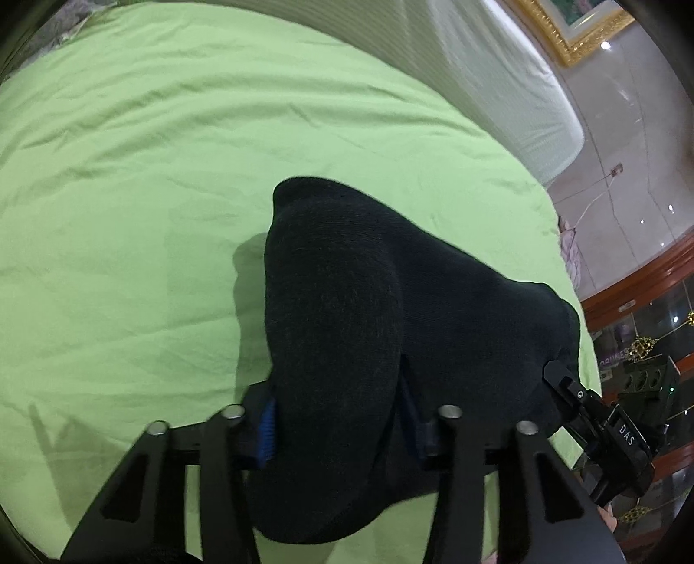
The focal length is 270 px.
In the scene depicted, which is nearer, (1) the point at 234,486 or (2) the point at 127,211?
(1) the point at 234,486

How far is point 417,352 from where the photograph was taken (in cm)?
15.3

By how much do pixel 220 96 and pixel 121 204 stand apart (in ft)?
0.481

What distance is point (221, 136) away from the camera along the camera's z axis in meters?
0.176

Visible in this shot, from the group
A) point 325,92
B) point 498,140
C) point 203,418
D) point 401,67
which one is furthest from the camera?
point 498,140

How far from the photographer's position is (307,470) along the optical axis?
8.2 cm

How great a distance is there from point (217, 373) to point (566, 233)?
1.556m

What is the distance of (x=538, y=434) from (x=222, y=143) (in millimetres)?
255

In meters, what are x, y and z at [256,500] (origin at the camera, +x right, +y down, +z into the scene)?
(-0.034, 0.083, 0.077)

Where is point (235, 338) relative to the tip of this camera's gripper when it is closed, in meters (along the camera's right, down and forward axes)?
(-0.057, -0.009, 0.004)

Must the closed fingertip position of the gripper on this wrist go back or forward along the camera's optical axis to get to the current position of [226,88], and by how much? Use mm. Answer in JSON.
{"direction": "forward", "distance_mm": 58}

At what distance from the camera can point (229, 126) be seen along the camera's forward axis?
182 mm

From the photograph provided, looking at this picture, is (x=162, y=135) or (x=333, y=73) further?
(x=333, y=73)

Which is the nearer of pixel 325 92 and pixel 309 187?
pixel 309 187

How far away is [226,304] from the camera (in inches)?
5.44

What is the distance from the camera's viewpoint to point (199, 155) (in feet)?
0.528

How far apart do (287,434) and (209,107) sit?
253mm

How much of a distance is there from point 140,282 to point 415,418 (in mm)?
145

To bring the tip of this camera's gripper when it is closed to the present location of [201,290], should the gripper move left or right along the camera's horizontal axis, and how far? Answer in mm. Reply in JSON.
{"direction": "left", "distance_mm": 78}

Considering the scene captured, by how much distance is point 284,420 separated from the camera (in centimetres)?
8.9

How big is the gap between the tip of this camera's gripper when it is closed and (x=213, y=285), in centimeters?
8.1

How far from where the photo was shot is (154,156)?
0.141 metres

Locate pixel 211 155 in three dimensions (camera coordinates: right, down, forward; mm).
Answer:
(-100, -102, 166)

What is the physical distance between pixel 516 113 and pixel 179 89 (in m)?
0.736

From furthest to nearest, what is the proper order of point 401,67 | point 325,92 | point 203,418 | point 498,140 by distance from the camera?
point 498,140 → point 401,67 → point 325,92 → point 203,418

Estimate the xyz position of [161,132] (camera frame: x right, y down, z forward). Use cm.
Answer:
(-14.3, -12.4, 14.6)

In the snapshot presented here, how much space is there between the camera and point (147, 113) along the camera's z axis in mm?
141
